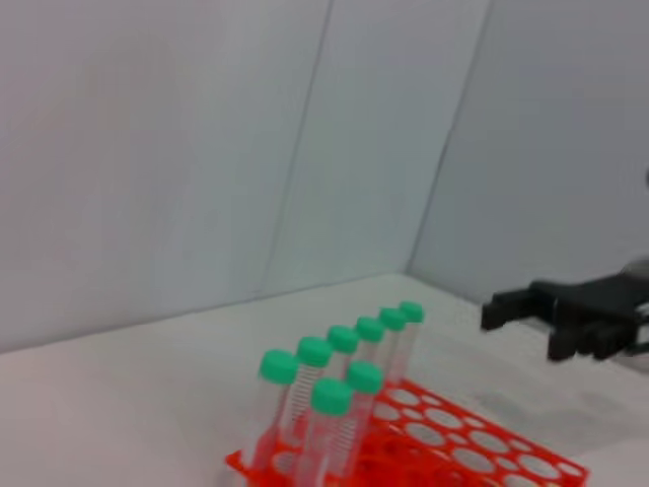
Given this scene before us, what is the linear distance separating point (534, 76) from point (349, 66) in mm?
350

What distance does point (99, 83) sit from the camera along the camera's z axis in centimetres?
49.8

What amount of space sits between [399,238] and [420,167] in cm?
11.9

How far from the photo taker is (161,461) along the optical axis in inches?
16.58

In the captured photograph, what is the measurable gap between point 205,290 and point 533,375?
40.6cm

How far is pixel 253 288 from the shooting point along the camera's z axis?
0.745m

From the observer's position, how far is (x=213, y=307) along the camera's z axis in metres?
0.697

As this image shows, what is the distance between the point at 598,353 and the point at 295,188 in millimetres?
381

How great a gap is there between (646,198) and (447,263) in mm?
306

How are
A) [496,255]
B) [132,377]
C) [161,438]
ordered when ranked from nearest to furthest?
[161,438], [132,377], [496,255]

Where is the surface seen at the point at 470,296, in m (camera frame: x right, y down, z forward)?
(0.250, 0.084, 1.016)

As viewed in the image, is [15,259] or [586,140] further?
[586,140]

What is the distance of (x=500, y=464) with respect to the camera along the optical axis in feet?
1.400

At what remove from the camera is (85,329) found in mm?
571

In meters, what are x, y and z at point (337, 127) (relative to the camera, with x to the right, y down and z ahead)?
(0.024, -0.148, 0.768)

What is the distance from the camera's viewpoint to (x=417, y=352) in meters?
0.726

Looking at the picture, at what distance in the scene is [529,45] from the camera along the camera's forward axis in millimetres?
941

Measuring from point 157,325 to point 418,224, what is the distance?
550mm

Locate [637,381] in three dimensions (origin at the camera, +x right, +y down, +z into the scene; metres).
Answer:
(0.424, 0.181, 0.828)

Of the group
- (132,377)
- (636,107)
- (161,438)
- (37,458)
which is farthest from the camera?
(636,107)

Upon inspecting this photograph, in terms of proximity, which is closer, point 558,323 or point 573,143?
point 558,323

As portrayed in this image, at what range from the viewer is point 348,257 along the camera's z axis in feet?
2.951
